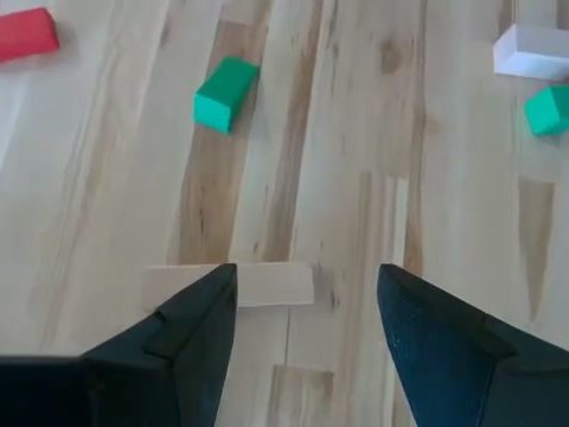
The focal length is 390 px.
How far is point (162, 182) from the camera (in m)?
0.294
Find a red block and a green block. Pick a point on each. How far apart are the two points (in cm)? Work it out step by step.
Red block: at (10, 34), depth ~ 29.4 cm
Green block: at (225, 93), depth ~ 29.4 cm
Offset in the image plane ~ 17.4 cm
Depth offset = 29.4 - 29.4 = 0.0 cm
Straight-line distance = sqrt(offset in the image plane**2 + depth offset**2) = sqrt(17.4**2 + 0.0**2) = 17.4 cm
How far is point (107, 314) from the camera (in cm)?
26.9
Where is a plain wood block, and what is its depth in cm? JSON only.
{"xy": [274, 285], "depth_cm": 27.4}
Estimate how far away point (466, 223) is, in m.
0.308
